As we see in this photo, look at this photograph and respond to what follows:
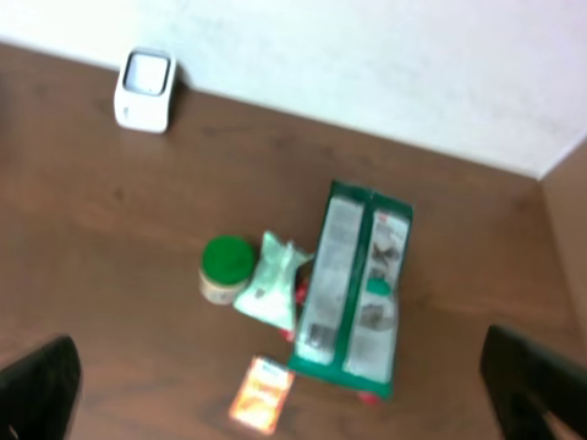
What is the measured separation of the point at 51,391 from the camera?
3.16 inches

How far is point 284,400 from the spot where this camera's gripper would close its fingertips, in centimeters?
45.4

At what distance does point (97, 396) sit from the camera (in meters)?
0.460

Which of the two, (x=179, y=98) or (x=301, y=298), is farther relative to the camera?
(x=179, y=98)

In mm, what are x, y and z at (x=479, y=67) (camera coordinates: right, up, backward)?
(308, 252, -667)

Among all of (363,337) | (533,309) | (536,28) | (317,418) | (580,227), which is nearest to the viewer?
(317,418)

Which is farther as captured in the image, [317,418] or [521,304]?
[521,304]

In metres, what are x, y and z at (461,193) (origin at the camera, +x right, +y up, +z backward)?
(0.317, 0.050, -0.766)

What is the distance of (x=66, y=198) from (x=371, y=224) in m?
0.463

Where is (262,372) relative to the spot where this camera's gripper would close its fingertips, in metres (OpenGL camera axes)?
(-0.036, -0.164, -0.422)

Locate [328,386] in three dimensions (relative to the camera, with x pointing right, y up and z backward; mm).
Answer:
(45, -220, -525)

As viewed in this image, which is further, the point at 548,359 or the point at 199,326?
the point at 199,326

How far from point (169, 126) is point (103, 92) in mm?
146

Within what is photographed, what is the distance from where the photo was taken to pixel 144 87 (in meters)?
0.650

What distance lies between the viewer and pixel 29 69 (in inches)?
27.77

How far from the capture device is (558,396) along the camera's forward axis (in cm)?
7.3

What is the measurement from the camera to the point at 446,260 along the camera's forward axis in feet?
2.212

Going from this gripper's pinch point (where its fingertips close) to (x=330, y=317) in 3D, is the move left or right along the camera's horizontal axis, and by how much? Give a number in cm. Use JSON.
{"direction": "right", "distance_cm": 5.5}

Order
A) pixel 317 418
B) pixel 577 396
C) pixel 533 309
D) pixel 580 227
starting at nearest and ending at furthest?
pixel 577 396 < pixel 317 418 < pixel 533 309 < pixel 580 227

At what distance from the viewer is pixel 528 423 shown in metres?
0.083

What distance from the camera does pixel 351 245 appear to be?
1.918 feet

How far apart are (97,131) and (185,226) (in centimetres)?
24.3

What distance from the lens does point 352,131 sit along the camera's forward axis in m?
0.796

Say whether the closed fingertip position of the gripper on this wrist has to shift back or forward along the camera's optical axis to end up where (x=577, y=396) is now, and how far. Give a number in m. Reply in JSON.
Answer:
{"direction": "back", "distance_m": 0.027}

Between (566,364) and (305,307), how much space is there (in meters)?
0.482

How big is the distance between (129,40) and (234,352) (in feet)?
1.910

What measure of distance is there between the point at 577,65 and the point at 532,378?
0.745 metres
